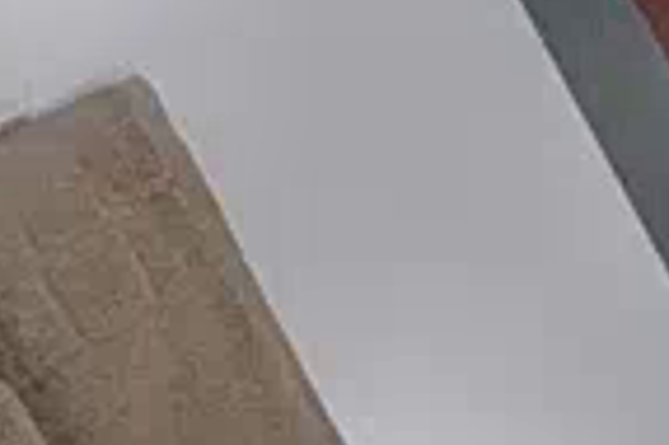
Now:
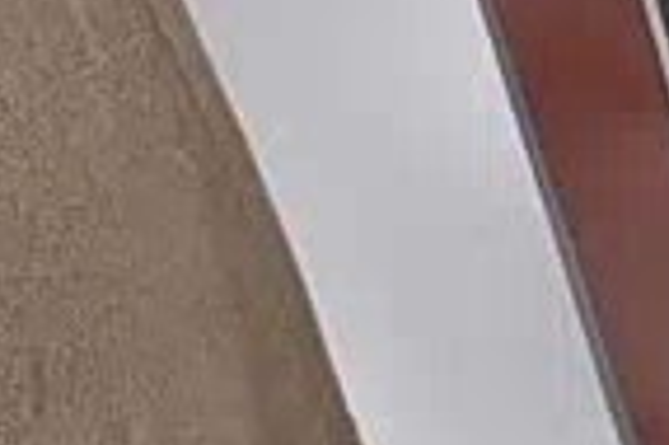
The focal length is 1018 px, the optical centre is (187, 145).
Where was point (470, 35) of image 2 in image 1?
[644, 268]
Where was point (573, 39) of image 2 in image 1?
out of view
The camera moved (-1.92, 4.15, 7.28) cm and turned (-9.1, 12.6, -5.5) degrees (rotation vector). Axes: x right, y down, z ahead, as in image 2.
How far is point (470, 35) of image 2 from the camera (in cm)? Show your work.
Same point in image 1: (644, 268)
Lens distortion: small
With the camera's turn undone = (644, 268) rotated by (9.1, -12.6, 5.5) degrees = (388, 132)
Disparity in y = 132 − 35 = 97 px
Pixels from centre = 132 − 145 = -13 px
Depth = (focal length × move down − pixels from centre × move ahead) / disparity = (1018 × 4.15 − (-13) × 7.28) / 97 = (4224.7 − (-94.64)) / 97 = 4319.34 / 97 = 44.5 cm
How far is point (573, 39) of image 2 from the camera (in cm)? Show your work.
Same point in image 1: out of view, so can't triangulate
Depth ≈ 244.8 cm
